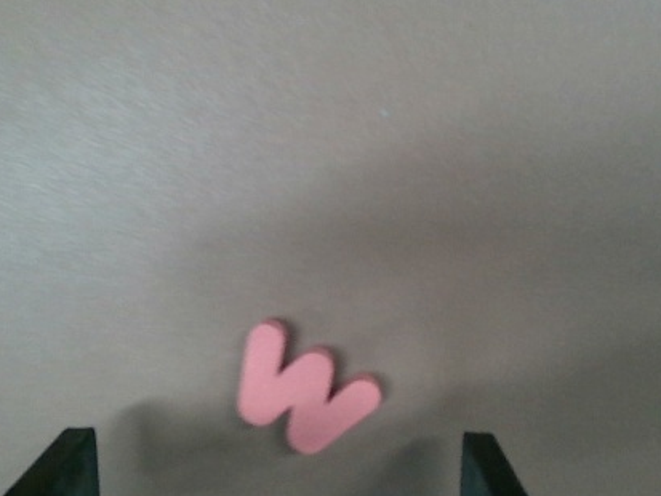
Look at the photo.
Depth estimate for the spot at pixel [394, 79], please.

15.5 cm

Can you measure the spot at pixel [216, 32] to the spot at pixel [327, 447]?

11.1 cm

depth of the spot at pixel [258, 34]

15.4 cm

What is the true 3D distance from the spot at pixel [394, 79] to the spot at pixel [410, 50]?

0.8 cm

